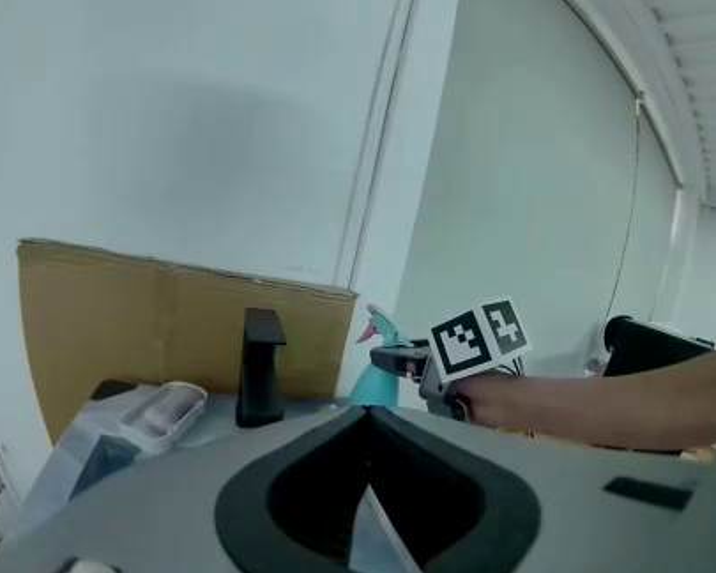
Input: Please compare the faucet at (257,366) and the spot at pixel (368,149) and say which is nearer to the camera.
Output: The faucet at (257,366), I think.
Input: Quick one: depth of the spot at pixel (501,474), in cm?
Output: 5.5 cm or so.
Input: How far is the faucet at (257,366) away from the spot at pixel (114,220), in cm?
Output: approx 32.7 cm
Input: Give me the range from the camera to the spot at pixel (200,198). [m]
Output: 0.370 m, roughly.
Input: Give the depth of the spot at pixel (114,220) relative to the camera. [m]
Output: Somewhere near 0.326 m.
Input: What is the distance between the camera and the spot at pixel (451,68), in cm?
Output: Close to 61.9 cm.
